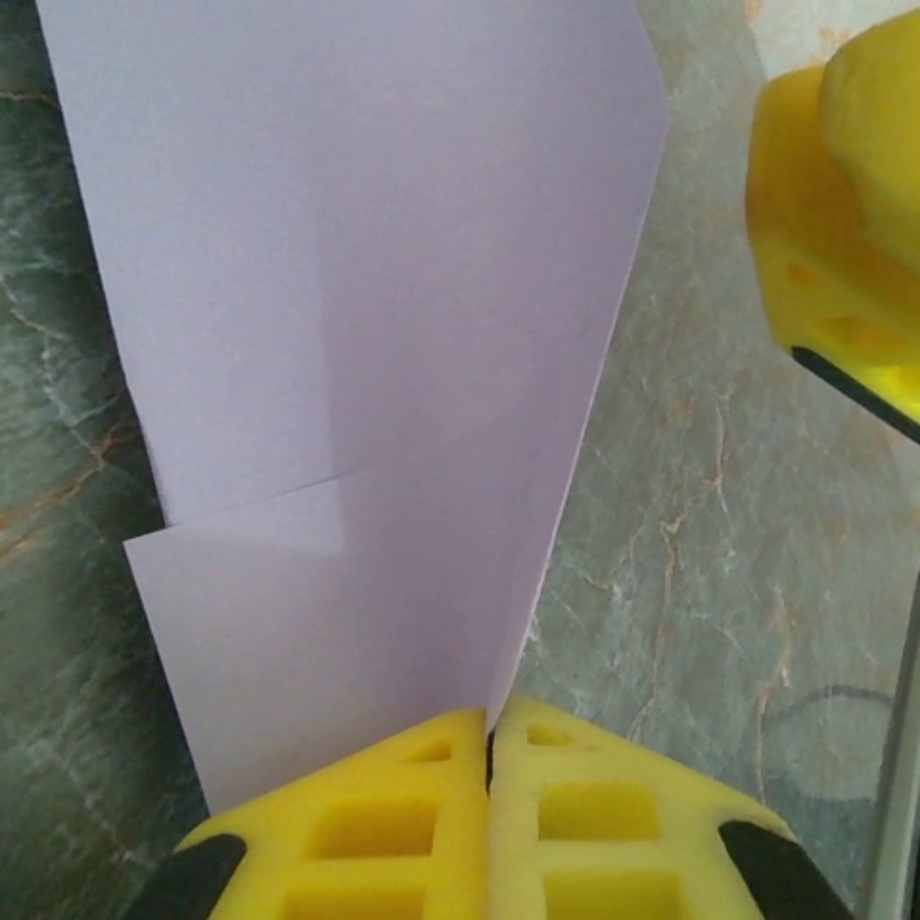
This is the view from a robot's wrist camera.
Looking down the gripper's axis, the fingertips are behind the paper at x=363, y=209 by 5.2 cm.
In the photo, the paper at x=363, y=209 is found to the left of the gripper.
As shown by the wrist cam, the gripper reaches the paper at x=363, y=209 in aim by moving up.
